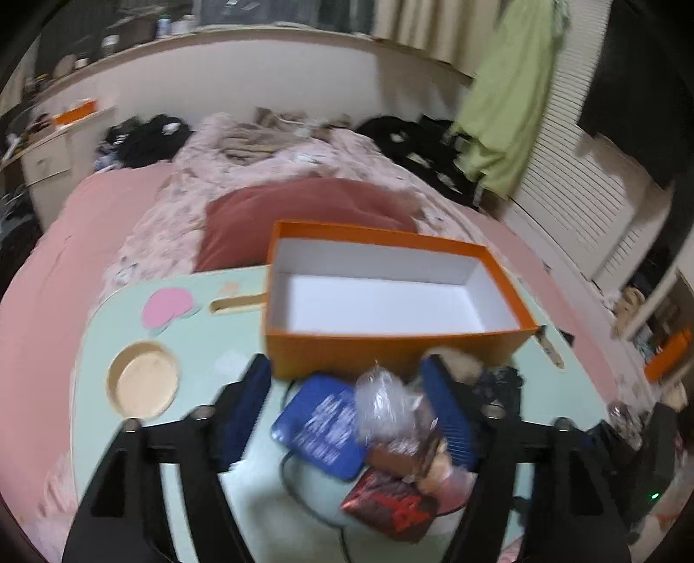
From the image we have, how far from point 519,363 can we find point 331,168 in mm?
482

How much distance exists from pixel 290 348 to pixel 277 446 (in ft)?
0.243

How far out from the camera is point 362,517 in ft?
0.385

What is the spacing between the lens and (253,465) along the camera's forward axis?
14.4 cm

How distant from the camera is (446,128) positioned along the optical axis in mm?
1041

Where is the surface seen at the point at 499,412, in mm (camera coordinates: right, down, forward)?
(49, 39, 69)

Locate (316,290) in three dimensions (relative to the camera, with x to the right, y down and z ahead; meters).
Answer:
(-0.029, 0.000, 0.270)

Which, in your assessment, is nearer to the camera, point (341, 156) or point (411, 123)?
point (341, 156)

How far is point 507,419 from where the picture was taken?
0.209ft

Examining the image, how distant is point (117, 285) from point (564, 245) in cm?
129.9

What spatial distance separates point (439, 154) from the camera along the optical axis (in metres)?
1.071

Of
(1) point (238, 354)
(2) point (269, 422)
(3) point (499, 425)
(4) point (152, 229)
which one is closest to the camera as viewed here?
(3) point (499, 425)

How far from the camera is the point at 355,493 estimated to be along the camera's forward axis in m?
0.128

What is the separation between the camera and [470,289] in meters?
0.307

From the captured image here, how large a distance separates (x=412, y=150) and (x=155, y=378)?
4.192 feet

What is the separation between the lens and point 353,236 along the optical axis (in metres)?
0.256

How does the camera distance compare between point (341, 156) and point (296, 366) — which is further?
point (341, 156)

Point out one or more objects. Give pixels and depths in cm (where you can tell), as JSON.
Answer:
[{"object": "blue pouch", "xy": [319, 427], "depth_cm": 15.5}, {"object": "red-black packet", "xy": [386, 507], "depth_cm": 11.7}, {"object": "brown packet", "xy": [397, 455], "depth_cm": 13.2}, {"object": "clear bag", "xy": [384, 401]}, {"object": "orange box", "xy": [391, 342], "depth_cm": 16.6}]
